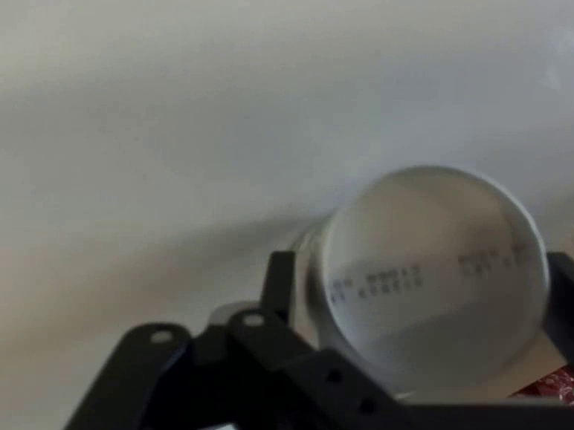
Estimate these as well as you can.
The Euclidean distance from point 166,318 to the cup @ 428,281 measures 136 millimetres.
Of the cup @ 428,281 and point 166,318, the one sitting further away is point 166,318.
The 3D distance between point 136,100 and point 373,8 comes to 97 millimetres.
